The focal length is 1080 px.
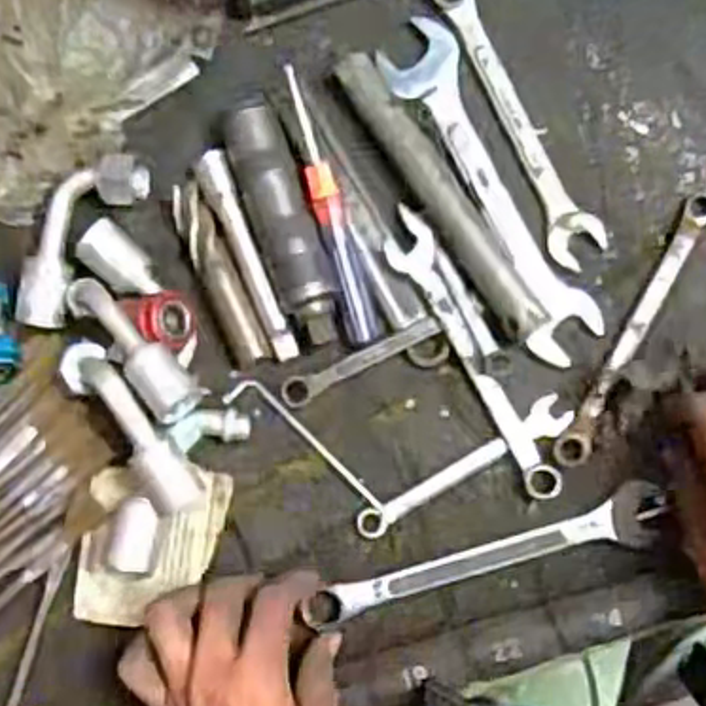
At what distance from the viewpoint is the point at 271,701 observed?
1.592ft

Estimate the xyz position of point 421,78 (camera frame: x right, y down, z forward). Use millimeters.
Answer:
(36, -148, 605)

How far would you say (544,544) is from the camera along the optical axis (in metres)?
0.571

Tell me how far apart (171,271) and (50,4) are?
15.5 cm

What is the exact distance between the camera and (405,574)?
571mm

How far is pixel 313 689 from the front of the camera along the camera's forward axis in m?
0.533

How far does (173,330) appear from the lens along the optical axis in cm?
56.9

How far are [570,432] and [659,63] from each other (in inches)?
8.07

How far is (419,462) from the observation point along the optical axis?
0.583 m

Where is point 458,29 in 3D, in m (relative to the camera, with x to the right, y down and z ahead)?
(0.057, -0.174, 0.607)

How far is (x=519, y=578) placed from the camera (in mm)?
576

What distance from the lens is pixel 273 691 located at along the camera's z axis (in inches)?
19.22

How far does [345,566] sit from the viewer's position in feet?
1.882

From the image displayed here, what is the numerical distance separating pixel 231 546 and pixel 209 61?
26.3cm

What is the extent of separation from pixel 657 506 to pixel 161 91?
1.145ft

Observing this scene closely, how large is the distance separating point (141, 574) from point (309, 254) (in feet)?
0.627

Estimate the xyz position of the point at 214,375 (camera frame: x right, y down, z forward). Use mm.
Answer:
(-78, 14, 605)

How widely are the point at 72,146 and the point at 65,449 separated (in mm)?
165
